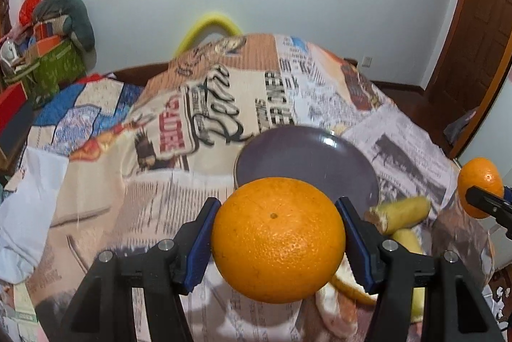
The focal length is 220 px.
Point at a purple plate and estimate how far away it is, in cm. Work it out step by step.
Location: (314, 157)
Opposite edges: (242, 149), (378, 181)
Size in pixels = √((378 - 242)² + (181 - 149)²) = 140 px
Actual size ≈ 19.4 cm
Distance = focal length · actual size / size in pixels = 220 · 19.4 / 140 = 30.5 cm
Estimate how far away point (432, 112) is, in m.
1.831
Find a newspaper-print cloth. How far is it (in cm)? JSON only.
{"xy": [170, 165], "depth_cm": 26.1}
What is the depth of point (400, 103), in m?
1.833
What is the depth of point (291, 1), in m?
1.252
